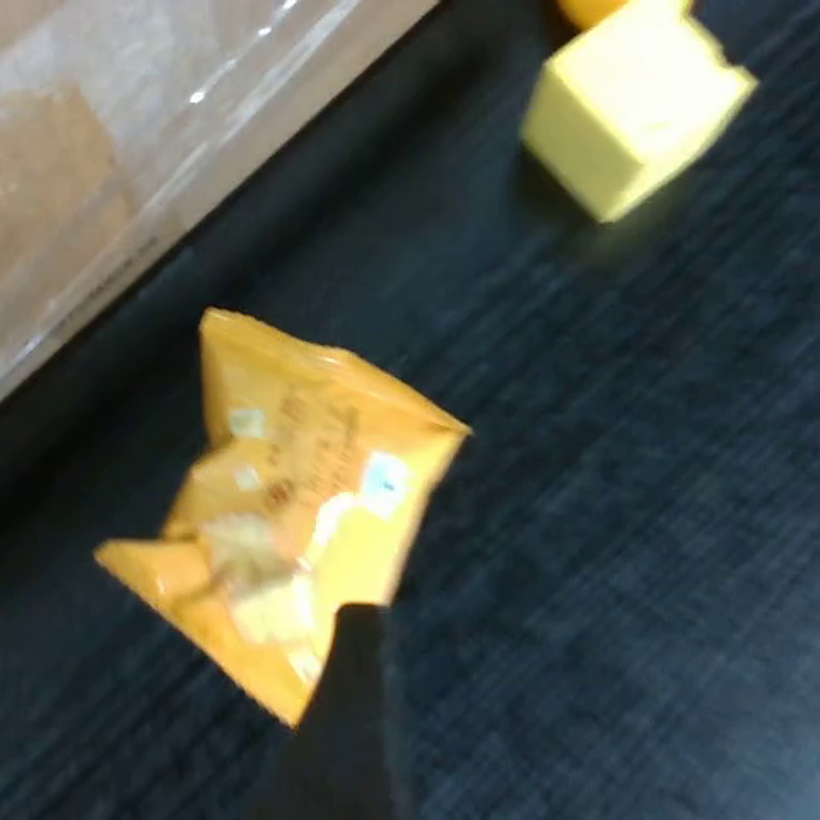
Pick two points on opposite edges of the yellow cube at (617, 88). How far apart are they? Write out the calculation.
Real span ≈ 4.9 cm
Endpoints: (574, 41), (689, 165)
Span in pixels = √((689 − 574)² + (165 − 41)²) = 169 px
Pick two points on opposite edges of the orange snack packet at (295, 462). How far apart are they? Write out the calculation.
Real span ≈ 8.3 cm
Endpoints: (207, 654), (346, 353)
Span in pixels = √((346 − 207)² + (654 − 353)²) = 332 px
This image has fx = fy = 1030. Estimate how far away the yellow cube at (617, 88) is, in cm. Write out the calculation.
Depth = focal length × real span ÷ span in pixels = 1030 × 4.9 ÷ 169 = 29.9 cm
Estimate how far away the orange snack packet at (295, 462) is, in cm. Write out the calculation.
Depth = focal length × real span ÷ span in pixels = 1030 × 8.3 ÷ 332 = 25.8 cm
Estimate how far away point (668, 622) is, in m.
0.26
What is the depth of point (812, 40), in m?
0.30
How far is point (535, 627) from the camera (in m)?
0.26
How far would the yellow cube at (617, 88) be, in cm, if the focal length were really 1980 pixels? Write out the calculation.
Depth = focal length × real span ÷ span in pixels = 1980 × 4.9 ÷ 169 = 57.4 cm
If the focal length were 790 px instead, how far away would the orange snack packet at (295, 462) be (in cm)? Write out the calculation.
Depth = focal length × real span ÷ span in pixels = 790 × 8.3 ÷ 332 = 19.8 cm
